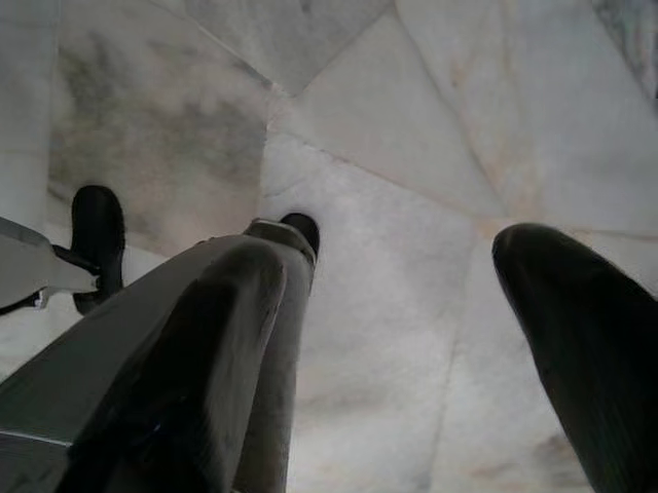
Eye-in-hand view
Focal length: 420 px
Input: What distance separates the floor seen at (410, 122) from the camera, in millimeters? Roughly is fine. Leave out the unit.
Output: 603
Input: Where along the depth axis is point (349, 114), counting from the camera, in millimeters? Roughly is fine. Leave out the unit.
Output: 600
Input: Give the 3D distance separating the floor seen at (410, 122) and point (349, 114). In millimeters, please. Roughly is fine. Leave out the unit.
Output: 90
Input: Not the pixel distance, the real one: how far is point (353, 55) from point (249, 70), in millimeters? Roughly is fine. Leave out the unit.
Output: 149
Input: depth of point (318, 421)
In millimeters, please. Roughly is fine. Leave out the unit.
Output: 663
